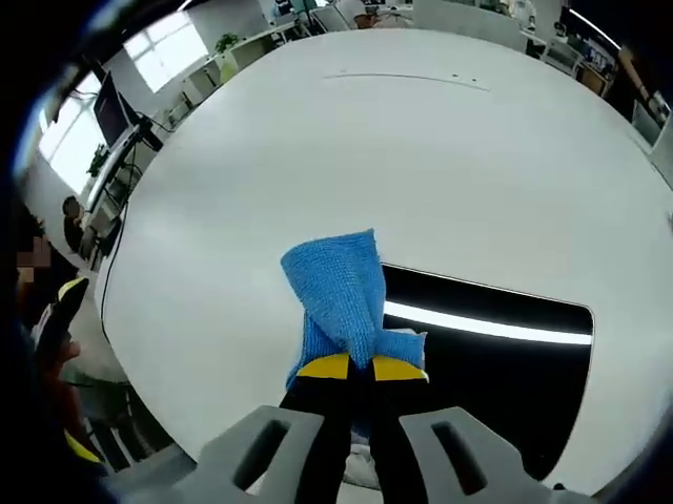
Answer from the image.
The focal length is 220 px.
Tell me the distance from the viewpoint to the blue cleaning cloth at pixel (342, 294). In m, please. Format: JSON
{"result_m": 0.109}
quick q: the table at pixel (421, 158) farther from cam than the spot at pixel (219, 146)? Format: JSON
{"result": false}
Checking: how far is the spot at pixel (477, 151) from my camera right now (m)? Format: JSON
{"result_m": 0.182}
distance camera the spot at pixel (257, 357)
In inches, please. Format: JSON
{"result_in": 5.8}
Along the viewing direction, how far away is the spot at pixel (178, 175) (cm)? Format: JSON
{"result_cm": 29.0}
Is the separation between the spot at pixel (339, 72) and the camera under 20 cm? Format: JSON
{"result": false}
